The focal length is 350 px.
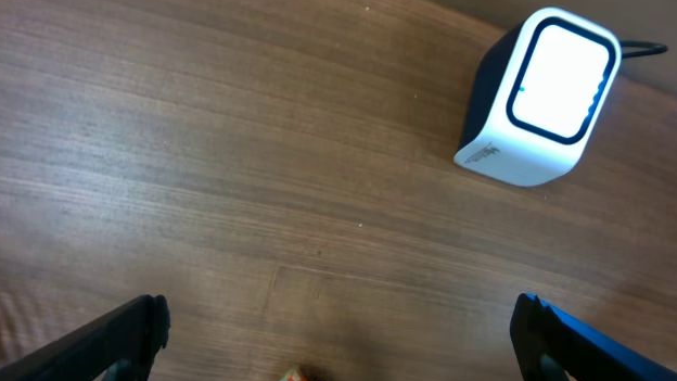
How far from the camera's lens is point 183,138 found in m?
0.283

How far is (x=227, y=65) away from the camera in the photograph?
0.298 m

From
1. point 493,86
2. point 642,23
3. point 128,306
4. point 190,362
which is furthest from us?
point 642,23

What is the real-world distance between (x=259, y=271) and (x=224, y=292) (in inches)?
1.22

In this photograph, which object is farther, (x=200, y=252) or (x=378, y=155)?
(x=378, y=155)

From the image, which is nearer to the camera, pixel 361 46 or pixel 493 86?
pixel 493 86

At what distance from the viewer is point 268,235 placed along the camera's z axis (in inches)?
11.23

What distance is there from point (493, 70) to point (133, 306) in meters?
0.304

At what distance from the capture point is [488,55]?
31.9 centimetres

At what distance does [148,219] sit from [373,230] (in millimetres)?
181

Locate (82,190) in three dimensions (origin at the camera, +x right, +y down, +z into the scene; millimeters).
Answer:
(-193, 0, 263)

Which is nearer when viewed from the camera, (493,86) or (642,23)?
(493,86)

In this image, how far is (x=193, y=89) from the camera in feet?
0.951

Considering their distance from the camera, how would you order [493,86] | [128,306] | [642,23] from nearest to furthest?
1. [128,306]
2. [493,86]
3. [642,23]

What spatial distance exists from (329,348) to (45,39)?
1.091 ft

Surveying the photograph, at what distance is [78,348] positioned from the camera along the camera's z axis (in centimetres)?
6.6

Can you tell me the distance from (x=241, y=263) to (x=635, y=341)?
38.0 centimetres

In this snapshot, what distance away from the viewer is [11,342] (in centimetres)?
24.1

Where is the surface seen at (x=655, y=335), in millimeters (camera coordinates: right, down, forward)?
(312, 143, 345)

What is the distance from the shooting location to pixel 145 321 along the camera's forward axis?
0.088 m

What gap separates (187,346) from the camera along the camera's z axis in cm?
26.2

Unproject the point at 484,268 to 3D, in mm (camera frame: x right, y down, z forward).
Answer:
(132, 71, 319)

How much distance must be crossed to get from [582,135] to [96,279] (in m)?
0.390
